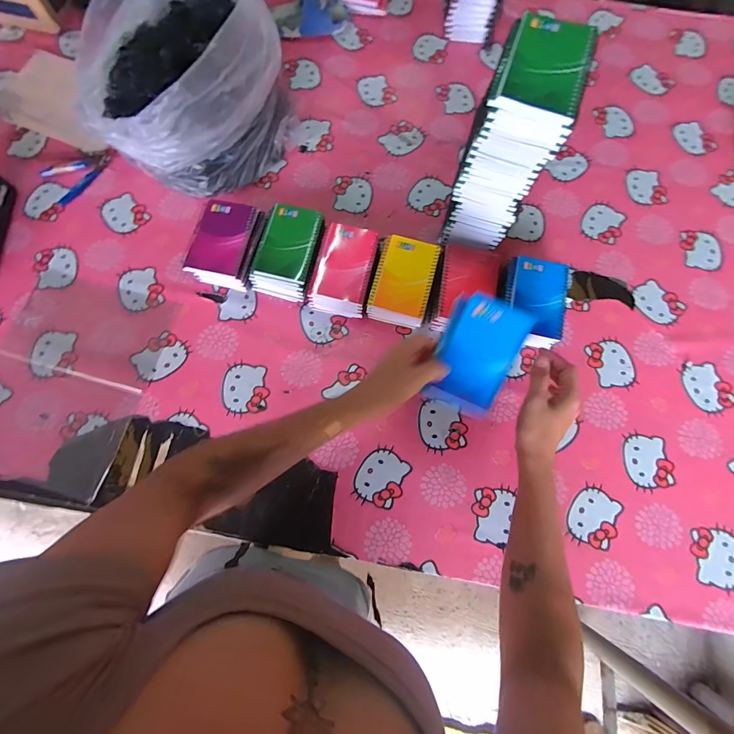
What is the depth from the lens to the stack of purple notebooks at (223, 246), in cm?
60.8
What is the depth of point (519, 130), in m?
0.470
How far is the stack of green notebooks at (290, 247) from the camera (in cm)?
60.6
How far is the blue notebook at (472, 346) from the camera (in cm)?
45.0
